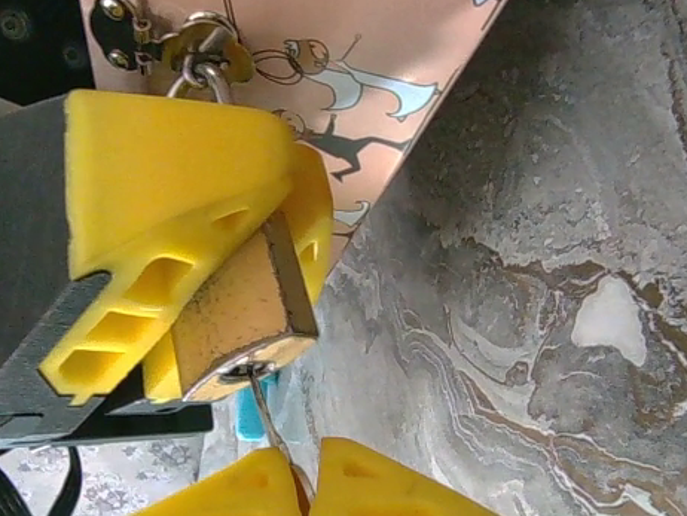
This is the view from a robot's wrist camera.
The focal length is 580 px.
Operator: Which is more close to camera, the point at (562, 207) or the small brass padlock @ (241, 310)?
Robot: small brass padlock @ (241, 310)
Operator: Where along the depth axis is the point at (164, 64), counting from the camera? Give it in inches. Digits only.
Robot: 5.1
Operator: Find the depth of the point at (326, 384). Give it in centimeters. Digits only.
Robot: 29.8
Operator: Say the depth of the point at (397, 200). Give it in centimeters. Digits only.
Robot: 25.1
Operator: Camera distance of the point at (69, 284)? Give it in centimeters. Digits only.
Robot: 8.6
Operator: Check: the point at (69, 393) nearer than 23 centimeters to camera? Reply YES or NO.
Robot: YES.
